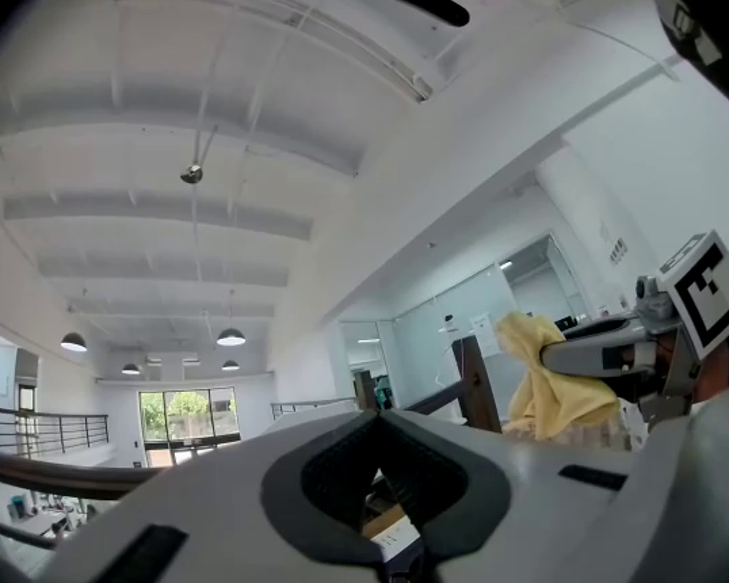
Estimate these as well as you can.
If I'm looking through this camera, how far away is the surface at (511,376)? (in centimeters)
Approximately 246.3 cm.
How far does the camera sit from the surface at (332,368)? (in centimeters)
It's 321.6 cm away.
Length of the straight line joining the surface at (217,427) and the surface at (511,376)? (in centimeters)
Roughly 755.1 cm.
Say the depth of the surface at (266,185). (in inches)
It's 99.5 in away.
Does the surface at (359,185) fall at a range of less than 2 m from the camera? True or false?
False.
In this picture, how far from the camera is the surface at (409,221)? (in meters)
Maybe 1.723 m.
